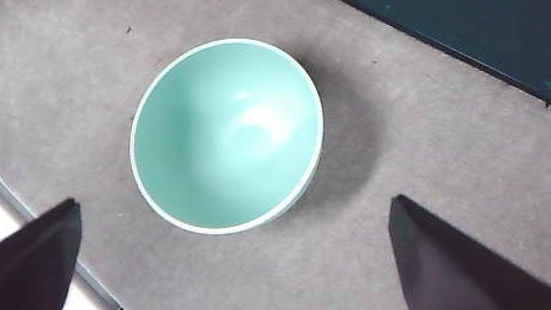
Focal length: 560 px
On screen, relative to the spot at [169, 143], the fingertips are lower.
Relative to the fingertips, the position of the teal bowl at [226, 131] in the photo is higher.
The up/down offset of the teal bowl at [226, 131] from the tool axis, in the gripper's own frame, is 101 mm down.
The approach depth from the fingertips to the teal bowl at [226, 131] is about 243 mm.
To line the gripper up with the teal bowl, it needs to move 6 mm left.
